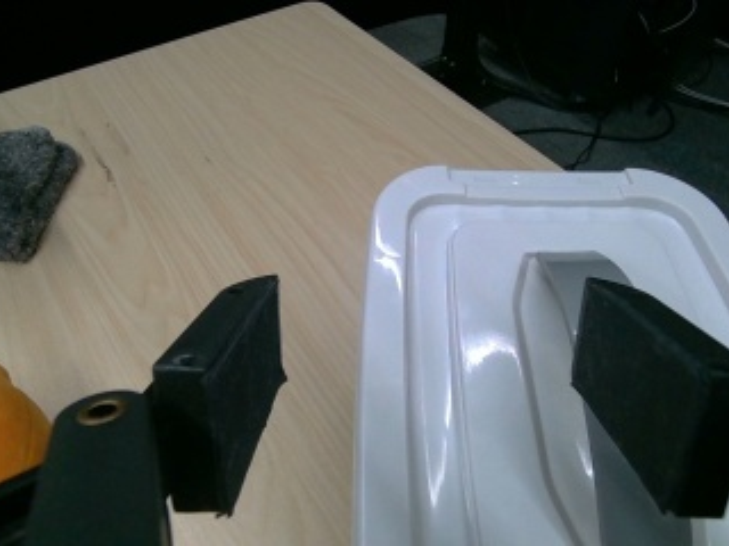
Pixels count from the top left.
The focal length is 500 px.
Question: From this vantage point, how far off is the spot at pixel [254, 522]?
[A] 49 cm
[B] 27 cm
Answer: [B] 27 cm

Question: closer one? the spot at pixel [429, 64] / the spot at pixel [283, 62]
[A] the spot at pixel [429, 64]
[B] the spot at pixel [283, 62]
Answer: [B] the spot at pixel [283, 62]

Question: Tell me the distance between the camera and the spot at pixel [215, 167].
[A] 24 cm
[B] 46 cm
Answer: [B] 46 cm

